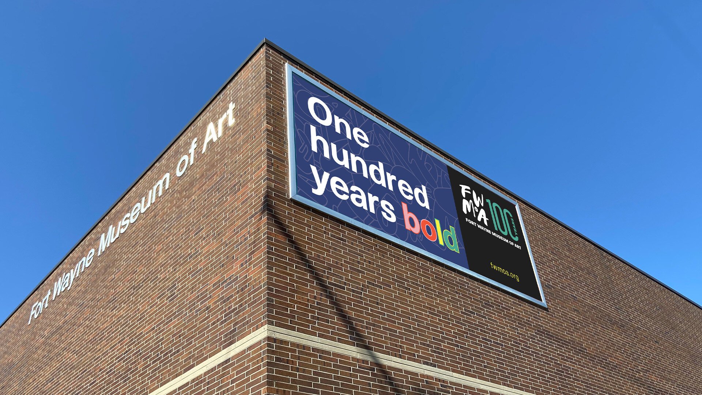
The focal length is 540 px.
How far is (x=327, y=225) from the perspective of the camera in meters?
8.16

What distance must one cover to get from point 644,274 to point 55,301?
56.2 feet

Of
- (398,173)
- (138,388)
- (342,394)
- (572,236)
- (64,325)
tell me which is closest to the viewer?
(342,394)

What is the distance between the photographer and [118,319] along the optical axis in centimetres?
984

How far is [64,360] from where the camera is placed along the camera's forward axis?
11.1 metres

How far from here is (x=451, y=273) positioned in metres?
9.93

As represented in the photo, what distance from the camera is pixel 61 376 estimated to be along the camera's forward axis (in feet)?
35.8

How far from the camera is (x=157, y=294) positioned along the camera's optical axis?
9.04m

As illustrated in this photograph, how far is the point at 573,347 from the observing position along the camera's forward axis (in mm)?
11883

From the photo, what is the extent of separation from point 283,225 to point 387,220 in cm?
232

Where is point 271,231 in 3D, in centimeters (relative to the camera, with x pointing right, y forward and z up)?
(-106, 724, -45)

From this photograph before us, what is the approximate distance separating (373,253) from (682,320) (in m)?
14.3

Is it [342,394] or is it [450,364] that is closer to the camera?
[342,394]

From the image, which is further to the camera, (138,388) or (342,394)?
(138,388)

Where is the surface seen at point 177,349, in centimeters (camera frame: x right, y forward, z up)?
(-252, 789, -221)

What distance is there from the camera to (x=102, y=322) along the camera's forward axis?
10328 mm

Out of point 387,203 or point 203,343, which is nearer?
point 203,343

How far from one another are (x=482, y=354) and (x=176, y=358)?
5085mm

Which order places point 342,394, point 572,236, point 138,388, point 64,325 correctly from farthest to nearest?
point 572,236 > point 64,325 > point 138,388 > point 342,394

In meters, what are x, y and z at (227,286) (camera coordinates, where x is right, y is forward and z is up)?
(-1.69, 7.45, -1.22)

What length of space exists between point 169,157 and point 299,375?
6.22 m

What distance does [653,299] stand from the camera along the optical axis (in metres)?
16.8

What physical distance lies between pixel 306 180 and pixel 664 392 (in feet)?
39.2
